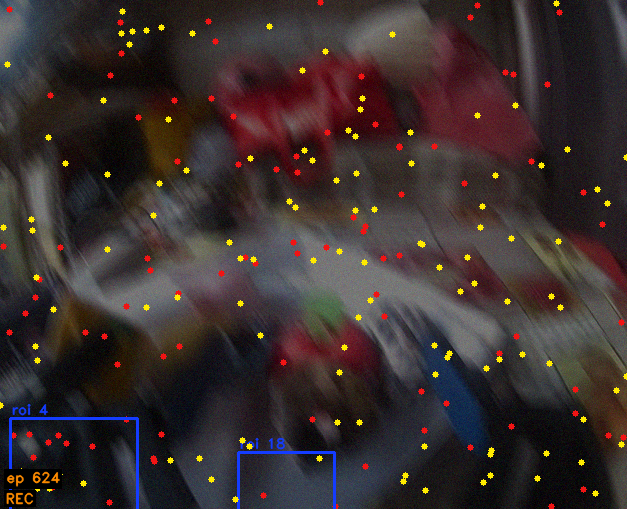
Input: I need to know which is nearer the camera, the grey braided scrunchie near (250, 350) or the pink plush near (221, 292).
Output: The grey braided scrunchie
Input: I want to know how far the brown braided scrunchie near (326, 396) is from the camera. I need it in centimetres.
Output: Around 11.3 cm
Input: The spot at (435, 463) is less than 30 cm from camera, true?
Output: Yep
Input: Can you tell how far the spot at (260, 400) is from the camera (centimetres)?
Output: Around 16.7 cm
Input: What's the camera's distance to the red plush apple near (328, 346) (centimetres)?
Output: Around 15.4 cm
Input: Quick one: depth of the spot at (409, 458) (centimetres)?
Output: Around 12.1 cm
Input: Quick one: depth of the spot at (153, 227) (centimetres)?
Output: Around 45.8 cm
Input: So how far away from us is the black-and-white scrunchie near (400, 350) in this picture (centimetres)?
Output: Around 13.7 cm
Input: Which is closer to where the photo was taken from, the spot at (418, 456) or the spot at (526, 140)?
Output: The spot at (418, 456)
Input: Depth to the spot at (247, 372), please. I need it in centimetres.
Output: Around 14.3 cm
